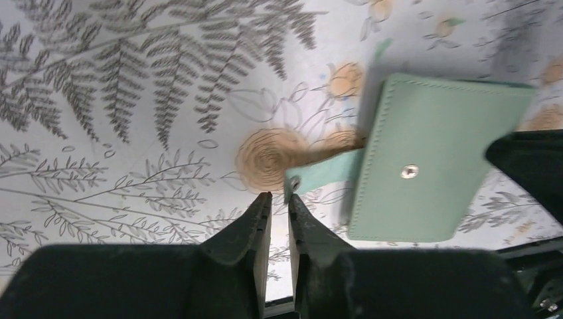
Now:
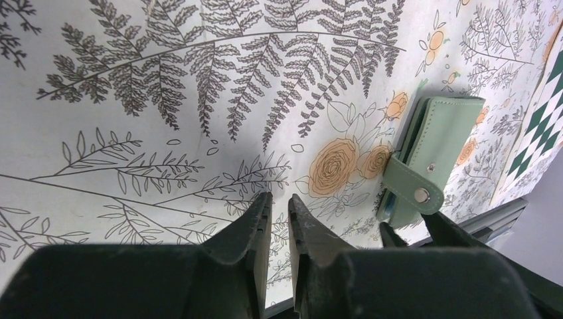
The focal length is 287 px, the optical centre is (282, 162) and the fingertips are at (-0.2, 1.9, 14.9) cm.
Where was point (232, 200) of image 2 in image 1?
[152, 197]
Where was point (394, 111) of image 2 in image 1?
[343, 89]
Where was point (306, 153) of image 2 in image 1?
[222, 148]
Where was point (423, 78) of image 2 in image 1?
[381, 39]
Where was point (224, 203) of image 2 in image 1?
[144, 200]
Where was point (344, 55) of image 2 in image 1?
[225, 40]
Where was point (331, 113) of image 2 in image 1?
[237, 103]
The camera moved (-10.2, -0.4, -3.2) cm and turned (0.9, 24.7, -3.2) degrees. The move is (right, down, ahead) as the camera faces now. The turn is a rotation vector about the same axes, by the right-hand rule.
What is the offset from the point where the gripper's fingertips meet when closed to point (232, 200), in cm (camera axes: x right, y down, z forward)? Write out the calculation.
Match in image 1: (152, 197)
Lens distortion: small
Without the rotation = (152, 197) rotated by (-0.9, -24.7, 3.2) degrees = (-53, 202)
Shift in x = -53 − 232 = -285 px
Pixels from centre = -53 − 282 = -335 px
Depth = (focal length × move right − pixels from centre × move ahead) / shift = (287 × (-10.2) − (-335) × (-3.2)) / (-285) = (-2927.4 − 1072) / (-285) = -3999.4 / (-285) = 14.0 cm
Right of the camera = (x − centre x) × depth / focal length = (232 − 282) × 14.0 / 287 = -2.4 cm
Down from the camera = (y − centre y) × depth / focal length = (200 − 162) × 14.0 / 287 = 1.9 cm
From the fingertips = (right, down, depth) − fingertips = (-2.4, 1.9, 14.0) − (-0.2, 1.9, 14.9) = (-2.2, 0.0, -0.9) cm
If I closed now, would that point be between the fingertips? maybe
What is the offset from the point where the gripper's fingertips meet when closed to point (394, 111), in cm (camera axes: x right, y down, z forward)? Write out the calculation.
Match in image 1: (343, 89)
Lens distortion: small
Without the rotation = (343, 89) rotated by (-0.9, -24.7, 3.2) degrees = (221, 94)
Shift in x = 221 − 394 = -173 px
Pixels from centre = 221 − 282 = -61 px
Depth = (focal length × move right − pixels from centre × move ahead) / shift = (287 × (-10.2) − (-61) × (-3.2)) / (-173) = (-2927.4 − 195.2) / (-173) = -3122.6 / (-173) = 18.0 cm
Right of the camera = (x − centre x) × depth / focal length = (394 − 282) × 18.0 / 287 = 7.0 cm
Down from the camera = (y − centre y) × depth / focal length = (111 − 162) × 18.0 / 287 = -3.2 cm
From the fingertips = (right, down, depth) − fingertips = (7.0, -3.2, 18.0) − (-0.2, 1.9, 14.9) = (7.2, -5.1, 3.1) cm
If I closed now, would that point be between the fingertips? no
